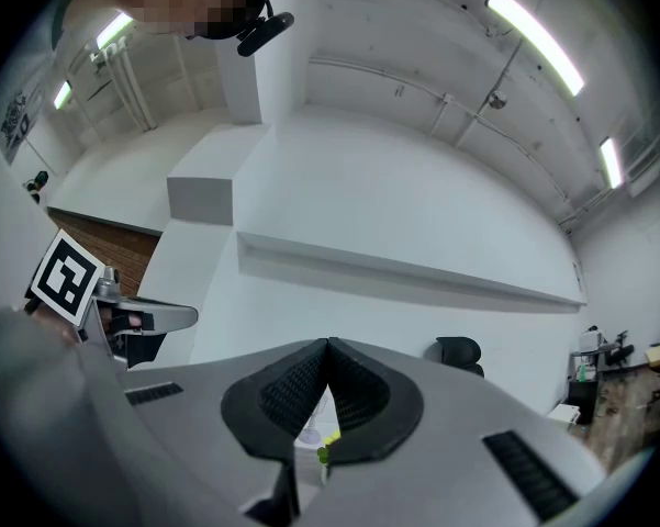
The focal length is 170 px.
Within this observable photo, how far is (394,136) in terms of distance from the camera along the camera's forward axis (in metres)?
1.199

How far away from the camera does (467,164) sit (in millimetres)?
1278

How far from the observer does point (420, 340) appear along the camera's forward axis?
765mm

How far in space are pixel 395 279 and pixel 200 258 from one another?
95.2 cm

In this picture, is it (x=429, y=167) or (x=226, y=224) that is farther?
(x=429, y=167)

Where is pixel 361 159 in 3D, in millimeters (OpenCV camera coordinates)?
(213, -689, 981)

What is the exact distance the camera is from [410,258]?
74.2cm

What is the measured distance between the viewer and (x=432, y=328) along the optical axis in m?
0.795

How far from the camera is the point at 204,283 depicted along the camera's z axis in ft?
1.841

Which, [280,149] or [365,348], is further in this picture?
[280,149]

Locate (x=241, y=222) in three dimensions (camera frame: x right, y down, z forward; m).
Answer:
(-0.411, -0.189, 0.698)

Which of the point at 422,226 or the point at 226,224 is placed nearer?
the point at 226,224

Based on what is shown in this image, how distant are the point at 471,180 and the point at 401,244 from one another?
4.031 ft

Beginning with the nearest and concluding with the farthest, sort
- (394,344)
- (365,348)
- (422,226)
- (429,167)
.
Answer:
(365,348)
(394,344)
(422,226)
(429,167)

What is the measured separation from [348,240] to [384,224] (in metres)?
0.222

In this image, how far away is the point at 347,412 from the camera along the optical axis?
83 millimetres

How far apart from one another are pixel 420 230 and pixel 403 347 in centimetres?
61.4

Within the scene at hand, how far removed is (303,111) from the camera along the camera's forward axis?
1205 millimetres

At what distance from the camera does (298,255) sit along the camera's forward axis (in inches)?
32.79

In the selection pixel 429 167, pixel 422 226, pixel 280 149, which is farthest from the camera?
pixel 429 167

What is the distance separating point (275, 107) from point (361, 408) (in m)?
1.423

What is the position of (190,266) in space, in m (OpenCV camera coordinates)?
(-0.586, 0.015, 0.576)

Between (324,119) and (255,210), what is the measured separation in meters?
1.148
